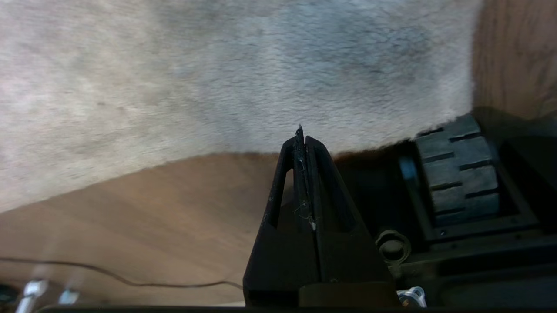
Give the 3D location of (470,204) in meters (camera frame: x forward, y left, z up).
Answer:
(0.243, -0.166, -0.037)

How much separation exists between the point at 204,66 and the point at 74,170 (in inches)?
10.38

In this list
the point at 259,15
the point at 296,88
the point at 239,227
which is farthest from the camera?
the point at 239,227

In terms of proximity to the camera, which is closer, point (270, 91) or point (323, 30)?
point (323, 30)

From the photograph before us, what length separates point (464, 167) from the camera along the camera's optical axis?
0.242 m

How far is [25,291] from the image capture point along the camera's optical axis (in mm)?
959

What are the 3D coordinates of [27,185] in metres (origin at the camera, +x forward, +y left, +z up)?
(0.410, 0.367, -0.034)

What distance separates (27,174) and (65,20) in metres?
0.276

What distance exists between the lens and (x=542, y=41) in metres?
0.274

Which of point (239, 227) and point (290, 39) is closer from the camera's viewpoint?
point (290, 39)

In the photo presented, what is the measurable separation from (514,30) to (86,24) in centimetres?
37.4

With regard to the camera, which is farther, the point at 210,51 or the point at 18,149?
the point at 18,149

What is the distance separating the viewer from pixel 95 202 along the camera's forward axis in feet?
1.582

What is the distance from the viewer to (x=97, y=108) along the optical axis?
29.4 cm

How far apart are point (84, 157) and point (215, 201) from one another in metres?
0.208

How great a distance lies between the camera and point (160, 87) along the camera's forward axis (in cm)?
27.7

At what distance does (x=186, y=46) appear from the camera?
243mm

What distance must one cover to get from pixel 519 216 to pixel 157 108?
1.131ft

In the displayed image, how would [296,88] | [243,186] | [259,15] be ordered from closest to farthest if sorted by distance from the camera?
[259,15] < [296,88] < [243,186]

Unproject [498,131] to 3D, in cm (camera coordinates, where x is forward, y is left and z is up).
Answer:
(38.1, -29.8, 4.1)

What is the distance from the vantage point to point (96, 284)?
953mm

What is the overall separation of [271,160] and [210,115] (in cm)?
12.8

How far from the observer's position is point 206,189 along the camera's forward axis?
462 millimetres
